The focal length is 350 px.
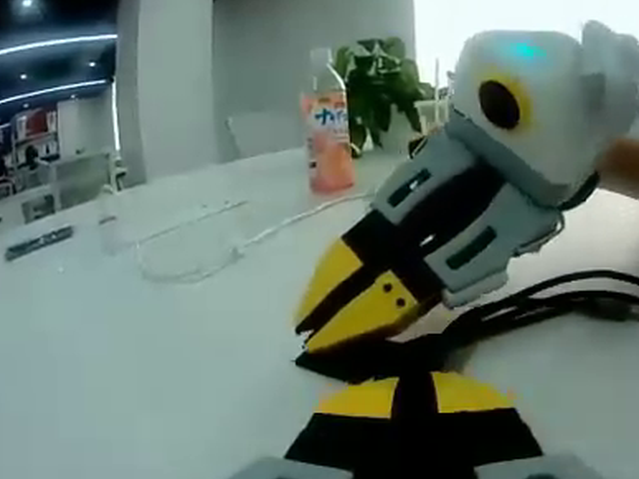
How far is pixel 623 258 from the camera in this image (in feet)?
0.610

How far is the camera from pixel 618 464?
66mm

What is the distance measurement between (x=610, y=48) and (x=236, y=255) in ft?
1.013

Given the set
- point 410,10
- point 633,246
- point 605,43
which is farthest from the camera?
point 410,10

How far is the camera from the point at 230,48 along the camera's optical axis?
3.425 m

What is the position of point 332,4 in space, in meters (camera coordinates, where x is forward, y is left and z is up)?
(2.480, 0.008, 1.967)

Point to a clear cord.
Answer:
(238, 250)

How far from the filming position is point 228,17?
3332 millimetres

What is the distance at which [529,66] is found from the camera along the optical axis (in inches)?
3.86

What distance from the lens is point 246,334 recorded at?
196 millimetres

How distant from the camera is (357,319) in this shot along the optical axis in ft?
0.498

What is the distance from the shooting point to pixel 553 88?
0.310ft

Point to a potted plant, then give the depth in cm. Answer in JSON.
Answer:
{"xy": [385, 86], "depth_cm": 76.0}

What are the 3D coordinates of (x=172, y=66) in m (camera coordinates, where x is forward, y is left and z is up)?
(2.386, 1.271, 1.299)

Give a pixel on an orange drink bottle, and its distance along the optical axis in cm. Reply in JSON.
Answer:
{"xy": [327, 144], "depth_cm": 45.3}

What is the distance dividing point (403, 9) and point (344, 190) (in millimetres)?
2364

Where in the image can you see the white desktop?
(88, 384)

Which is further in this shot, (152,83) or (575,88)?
(152,83)

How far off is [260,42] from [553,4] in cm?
271.4

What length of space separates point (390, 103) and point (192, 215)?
0.525 m

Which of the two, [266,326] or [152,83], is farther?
[152,83]
